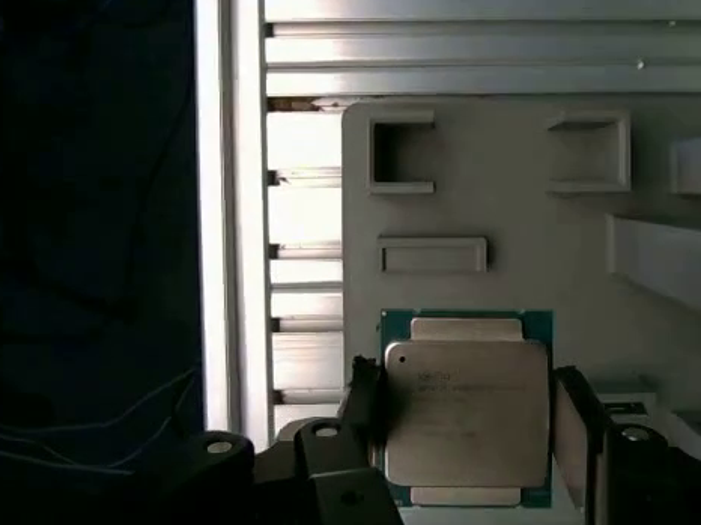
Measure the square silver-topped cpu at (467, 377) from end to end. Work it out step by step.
Physical size ≈ 4.1 cm
Edge pixels: (467, 319), (467, 486)
Size in the image = 486 - 319 = 167 px
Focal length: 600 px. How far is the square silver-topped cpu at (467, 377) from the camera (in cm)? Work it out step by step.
Depth = focal length × physical size / size in the image = 600 × 4.1 / 167 = 14.7 cm
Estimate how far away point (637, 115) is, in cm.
31.8
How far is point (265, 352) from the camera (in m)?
0.32
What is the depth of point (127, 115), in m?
1.11
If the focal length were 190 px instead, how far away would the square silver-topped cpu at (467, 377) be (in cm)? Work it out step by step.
Depth = focal length × physical size / size in the image = 190 × 4.1 / 167 = 4.7 cm
